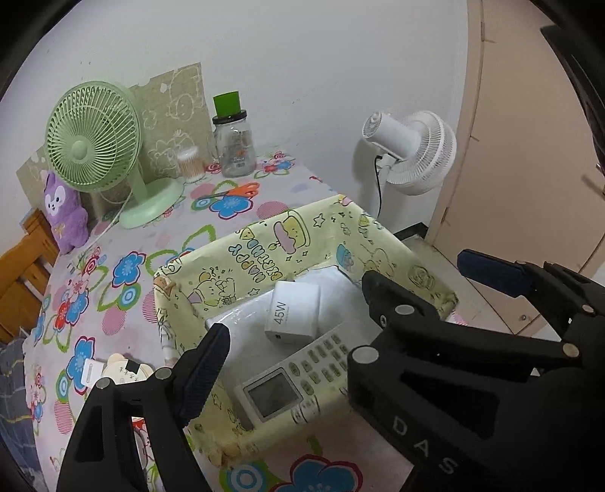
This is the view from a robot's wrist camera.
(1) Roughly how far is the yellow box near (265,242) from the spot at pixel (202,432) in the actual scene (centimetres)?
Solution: 16.3
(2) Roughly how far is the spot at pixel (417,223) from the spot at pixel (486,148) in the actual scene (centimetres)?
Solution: 67.0
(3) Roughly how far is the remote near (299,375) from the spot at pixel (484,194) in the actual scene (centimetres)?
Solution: 114.0
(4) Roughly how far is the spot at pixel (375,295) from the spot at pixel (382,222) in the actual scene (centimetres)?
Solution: 113.7
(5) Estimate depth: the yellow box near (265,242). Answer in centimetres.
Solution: 21.0
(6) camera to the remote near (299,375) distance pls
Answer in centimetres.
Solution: 18.0
